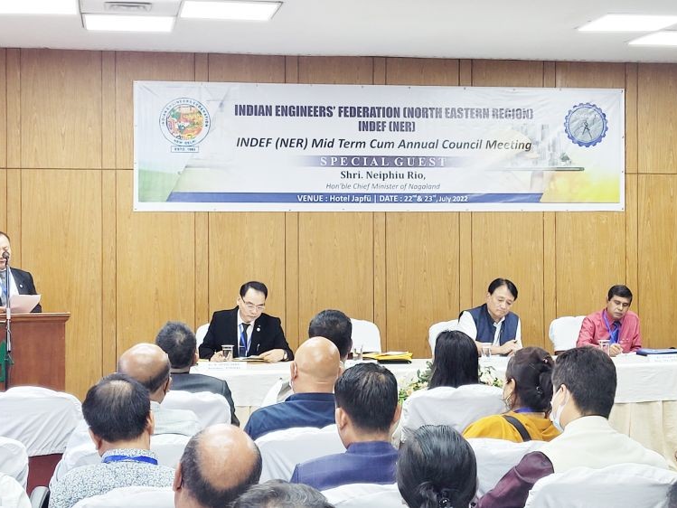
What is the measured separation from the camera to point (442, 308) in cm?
834

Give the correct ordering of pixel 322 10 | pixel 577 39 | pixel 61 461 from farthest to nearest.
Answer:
pixel 577 39, pixel 322 10, pixel 61 461

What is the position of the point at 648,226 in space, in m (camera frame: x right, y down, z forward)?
(2.94, -0.26, 8.66)

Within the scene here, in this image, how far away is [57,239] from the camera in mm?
7675

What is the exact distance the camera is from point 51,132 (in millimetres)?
7655

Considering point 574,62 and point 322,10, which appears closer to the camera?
point 322,10

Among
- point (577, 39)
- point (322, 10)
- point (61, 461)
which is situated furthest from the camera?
point (577, 39)

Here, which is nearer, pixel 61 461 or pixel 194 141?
pixel 61 461

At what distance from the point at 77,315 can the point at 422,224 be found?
3.14 meters

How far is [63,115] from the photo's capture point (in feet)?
25.2

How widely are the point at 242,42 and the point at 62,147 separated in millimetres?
1770

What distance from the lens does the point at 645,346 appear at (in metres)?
8.60

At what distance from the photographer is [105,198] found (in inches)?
305

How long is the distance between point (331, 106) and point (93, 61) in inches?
81.7

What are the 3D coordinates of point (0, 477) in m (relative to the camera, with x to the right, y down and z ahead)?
(-0.94, 0.62, 2.52)

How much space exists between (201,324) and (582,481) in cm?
588

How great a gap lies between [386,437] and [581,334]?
471cm

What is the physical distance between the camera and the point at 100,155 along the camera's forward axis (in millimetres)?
7737

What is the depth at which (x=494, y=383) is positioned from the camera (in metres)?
5.26

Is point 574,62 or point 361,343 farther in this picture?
point 574,62

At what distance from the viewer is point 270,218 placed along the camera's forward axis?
8010 millimetres

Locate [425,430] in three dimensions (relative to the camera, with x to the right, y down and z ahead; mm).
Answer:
(216, 439, 2266)

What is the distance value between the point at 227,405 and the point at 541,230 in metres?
5.06
